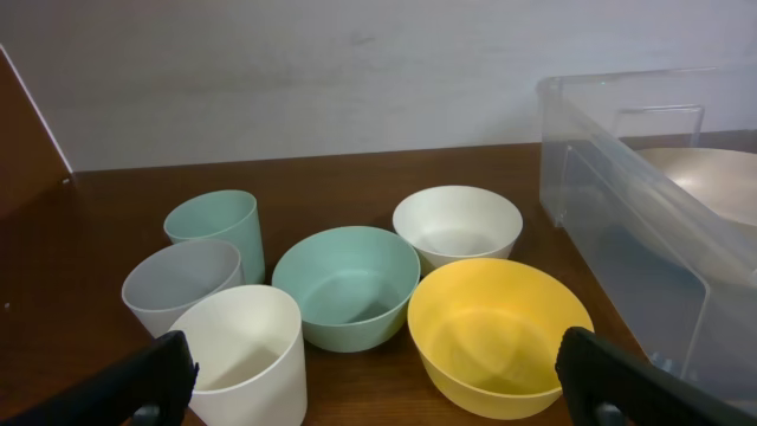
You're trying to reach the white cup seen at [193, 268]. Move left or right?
left
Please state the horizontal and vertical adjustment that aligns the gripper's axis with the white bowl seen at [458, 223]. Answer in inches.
right by 3.3, then down by 4.7
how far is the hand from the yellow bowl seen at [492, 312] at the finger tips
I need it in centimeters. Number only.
24.3
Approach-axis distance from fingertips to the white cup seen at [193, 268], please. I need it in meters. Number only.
0.178
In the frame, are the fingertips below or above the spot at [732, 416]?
above
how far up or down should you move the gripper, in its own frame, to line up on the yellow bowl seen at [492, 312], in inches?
down by 5.5
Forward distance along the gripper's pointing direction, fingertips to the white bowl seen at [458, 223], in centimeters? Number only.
30.0
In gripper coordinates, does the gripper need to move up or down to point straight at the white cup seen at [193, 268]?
down
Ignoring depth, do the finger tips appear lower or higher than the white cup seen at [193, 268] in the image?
lower
